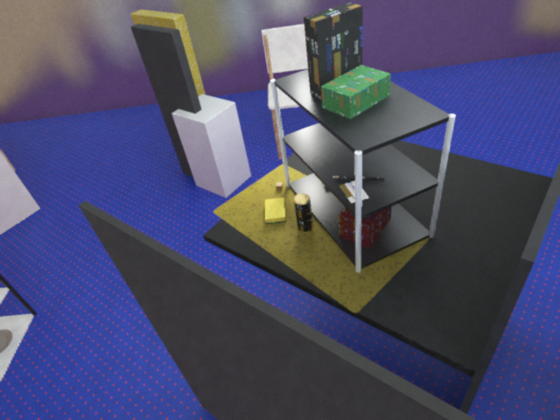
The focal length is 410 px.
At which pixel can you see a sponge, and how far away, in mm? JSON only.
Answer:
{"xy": [275, 211], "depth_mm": 1437}

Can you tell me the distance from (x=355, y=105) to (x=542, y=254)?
1763 mm

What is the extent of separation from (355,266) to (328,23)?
2.248 feet

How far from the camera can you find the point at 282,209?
56.65 inches

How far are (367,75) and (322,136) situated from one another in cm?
33.9

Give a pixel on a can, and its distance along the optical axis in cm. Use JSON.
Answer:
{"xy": [304, 212], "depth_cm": 131.0}

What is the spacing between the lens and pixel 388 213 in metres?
1.307

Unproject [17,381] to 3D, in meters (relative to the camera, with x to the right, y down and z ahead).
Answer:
(-1.317, 0.860, 2.045)

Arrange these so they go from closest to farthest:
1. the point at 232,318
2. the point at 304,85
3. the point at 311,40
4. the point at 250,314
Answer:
the point at 250,314 < the point at 232,318 < the point at 311,40 < the point at 304,85

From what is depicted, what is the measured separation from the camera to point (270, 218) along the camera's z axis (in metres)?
1.413

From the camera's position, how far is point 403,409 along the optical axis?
2.012ft

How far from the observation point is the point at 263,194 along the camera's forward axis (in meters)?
1.553

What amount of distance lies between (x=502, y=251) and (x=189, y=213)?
208.4 centimetres

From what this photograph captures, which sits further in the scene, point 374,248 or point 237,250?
point 237,250

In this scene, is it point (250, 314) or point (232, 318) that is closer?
point (250, 314)

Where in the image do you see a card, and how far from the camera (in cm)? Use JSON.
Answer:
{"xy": [350, 192], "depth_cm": 116.0}

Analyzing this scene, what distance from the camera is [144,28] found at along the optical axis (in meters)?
2.394

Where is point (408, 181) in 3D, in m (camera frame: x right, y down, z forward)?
(0.366, -0.081, 1.163)

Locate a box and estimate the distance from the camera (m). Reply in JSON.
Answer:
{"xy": [355, 91], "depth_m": 1.028}

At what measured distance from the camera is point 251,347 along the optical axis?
878 millimetres

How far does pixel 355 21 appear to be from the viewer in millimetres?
1072
